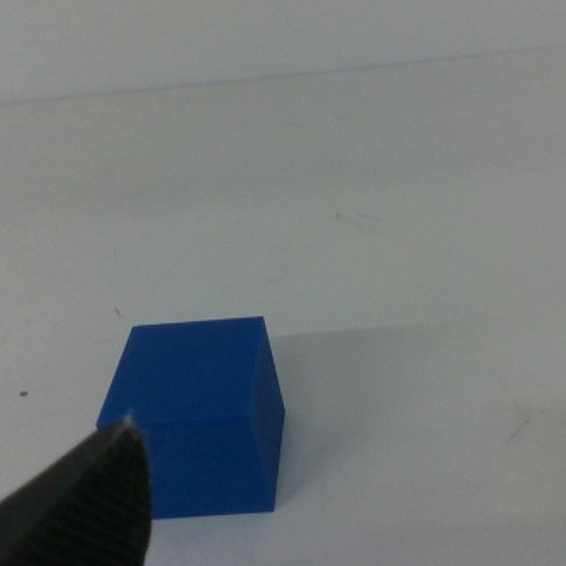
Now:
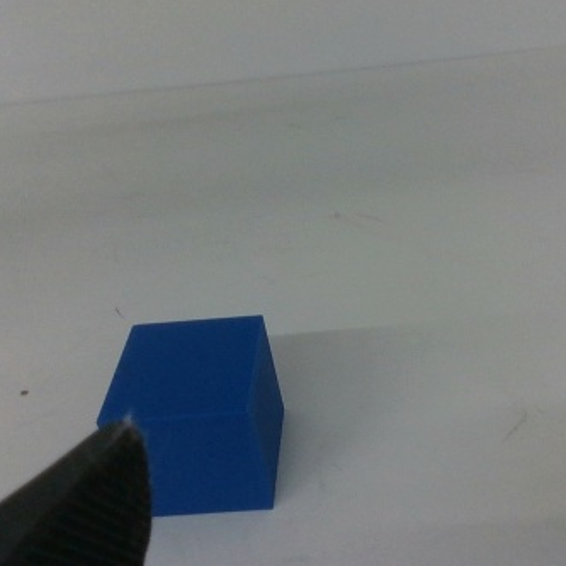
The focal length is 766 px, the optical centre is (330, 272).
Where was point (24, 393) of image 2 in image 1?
[23, 394]
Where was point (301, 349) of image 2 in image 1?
[302, 350]
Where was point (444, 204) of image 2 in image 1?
[445, 204]
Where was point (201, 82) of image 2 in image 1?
[201, 82]
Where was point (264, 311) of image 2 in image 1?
[265, 312]
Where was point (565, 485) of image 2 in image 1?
out of view
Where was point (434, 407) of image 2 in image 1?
[435, 408]
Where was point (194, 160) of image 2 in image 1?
[195, 160]
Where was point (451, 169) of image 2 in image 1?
[452, 169]
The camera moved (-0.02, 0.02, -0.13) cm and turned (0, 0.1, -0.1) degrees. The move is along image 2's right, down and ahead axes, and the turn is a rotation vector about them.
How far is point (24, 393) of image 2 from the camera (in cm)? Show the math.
Match in image 1: (23, 394)
Lens distortion: small
With the camera's turn undone = (23, 394) rotated by (0, -0.1, 0.1) degrees = (21, 394)
Disparity in x = 21 - 24 = -3 px, too small to triangulate
Depth ≈ 34.6 cm
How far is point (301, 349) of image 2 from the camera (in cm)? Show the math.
Match in image 1: (302, 350)
Lens distortion: small
With the camera's turn undone = (302, 350) rotated by (0, -0.1, 0.1) degrees = (301, 350)
Disparity in y = 350 - 349 = 1 px, too small to triangulate
Depth ≈ 34.9 cm
